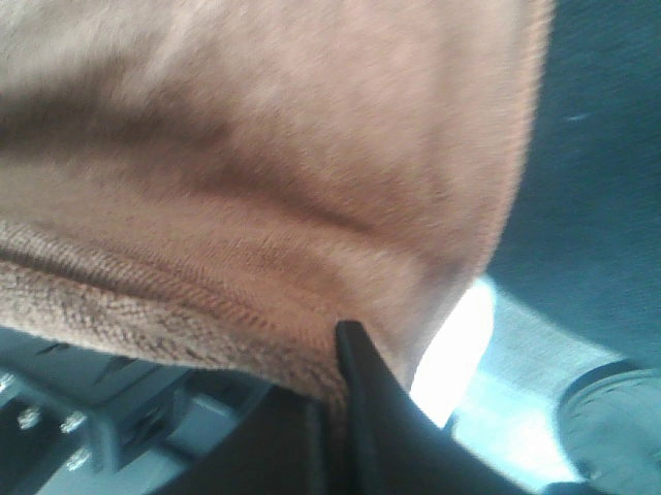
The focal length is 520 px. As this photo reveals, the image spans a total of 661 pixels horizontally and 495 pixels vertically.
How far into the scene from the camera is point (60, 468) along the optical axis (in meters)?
0.289

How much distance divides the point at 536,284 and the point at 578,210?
3.3 centimetres

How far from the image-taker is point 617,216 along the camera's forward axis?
16.4cm

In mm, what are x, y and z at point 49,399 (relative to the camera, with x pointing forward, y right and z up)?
(278, -150, -91)

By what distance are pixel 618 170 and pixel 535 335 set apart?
2.87 inches

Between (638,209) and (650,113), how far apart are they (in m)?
0.031

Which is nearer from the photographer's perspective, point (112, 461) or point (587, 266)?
point (587, 266)

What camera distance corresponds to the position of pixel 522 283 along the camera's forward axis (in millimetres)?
189

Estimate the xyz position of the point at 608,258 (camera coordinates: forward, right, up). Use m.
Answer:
(0.172, 0.092, -0.009)

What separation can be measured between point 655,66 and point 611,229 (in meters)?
0.051

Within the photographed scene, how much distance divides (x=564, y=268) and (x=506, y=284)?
0.021m

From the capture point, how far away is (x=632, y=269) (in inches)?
6.74

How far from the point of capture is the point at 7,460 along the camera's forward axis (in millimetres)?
264

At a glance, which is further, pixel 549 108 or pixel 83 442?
pixel 83 442

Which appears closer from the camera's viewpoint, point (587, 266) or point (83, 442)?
point (587, 266)

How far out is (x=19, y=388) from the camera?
0.924 ft

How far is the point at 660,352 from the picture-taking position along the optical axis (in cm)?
18.2

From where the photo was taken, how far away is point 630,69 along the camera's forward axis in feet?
0.468

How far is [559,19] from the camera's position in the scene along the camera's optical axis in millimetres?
143

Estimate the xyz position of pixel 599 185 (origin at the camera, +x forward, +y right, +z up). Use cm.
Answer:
(16.1, 8.3, 1.4)
